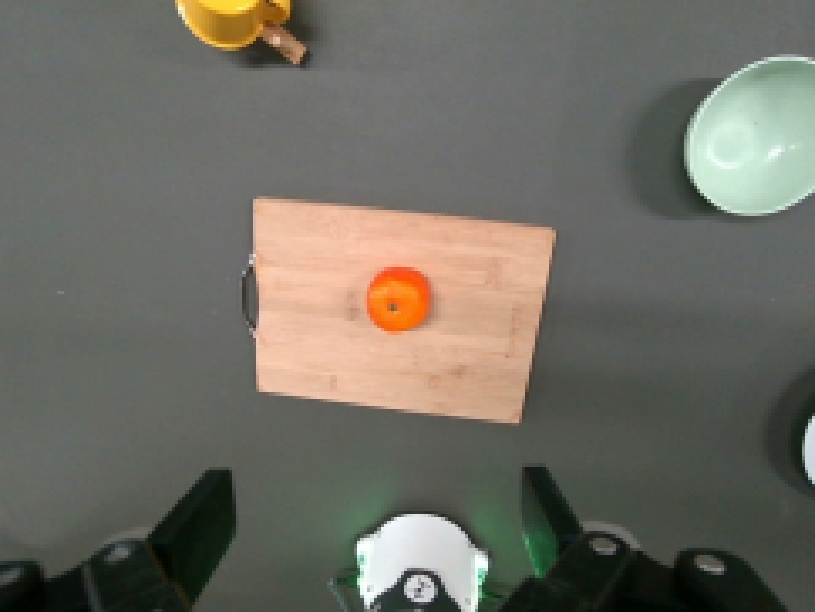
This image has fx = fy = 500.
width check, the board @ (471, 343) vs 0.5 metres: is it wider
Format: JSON {"value": false}
